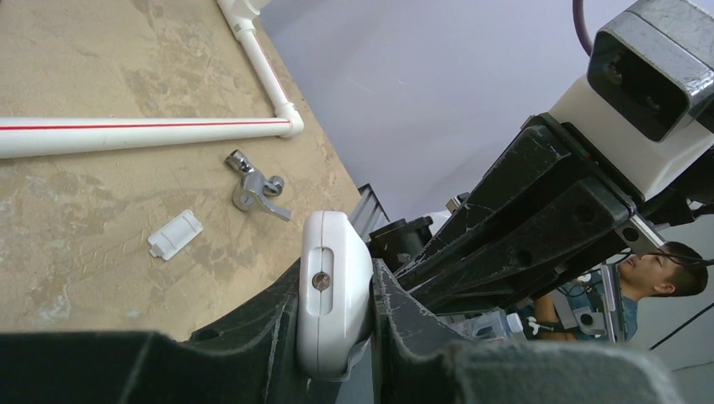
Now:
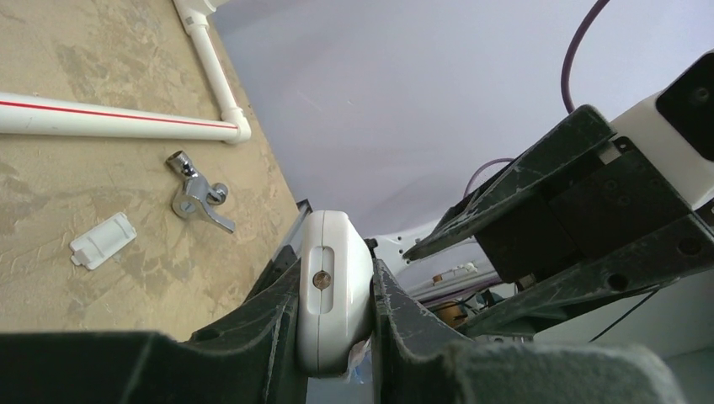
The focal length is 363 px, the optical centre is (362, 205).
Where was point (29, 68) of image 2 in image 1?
[104, 95]
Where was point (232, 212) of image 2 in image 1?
[291, 202]
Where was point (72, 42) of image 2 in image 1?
[137, 66]
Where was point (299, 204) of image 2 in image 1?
[361, 189]
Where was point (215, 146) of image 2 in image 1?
[270, 141]
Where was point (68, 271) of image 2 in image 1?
[148, 262]
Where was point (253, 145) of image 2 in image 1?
[308, 136]
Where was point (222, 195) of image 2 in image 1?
[279, 187]
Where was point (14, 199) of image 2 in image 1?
[102, 205]
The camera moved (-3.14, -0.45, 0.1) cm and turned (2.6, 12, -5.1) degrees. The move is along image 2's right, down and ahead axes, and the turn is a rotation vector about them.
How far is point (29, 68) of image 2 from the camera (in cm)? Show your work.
Match in image 1: (104, 95)
Lens distortion: small
With the camera's turn undone = (104, 95) rotated by (-2.6, -12, 5.1) degrees = (-14, 63)
Shift in x = -14 - 29 = -43 px
Pixels from centre = -14 - 362 = -376 px
Depth = (focal length * move right - pixels from centre * move ahead) / shift = (363 * (-3.14) - (-376) * 0.1) / (-43) = (-1139.82 - (-37.6)) / (-43) = -1102.22 / (-43) = 25.6 cm
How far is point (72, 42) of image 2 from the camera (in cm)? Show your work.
Match in image 1: (137, 66)
Lens distortion: small
With the camera's turn undone = (137, 66) rotated by (-2.6, -12, 5.1) degrees = (36, 37)
Shift in x = 36 - 72 = -36 px
Pixels from centre = 36 - 362 = -326 px
Depth = (focal length * move right - pixels from centre * move ahead) / shift = (363 * (-3.14) - (-326) * 0.1) / (-36) = (-1139.82 - (-32.6)) / (-36) = -1107.22 / (-36) = 30.8 cm
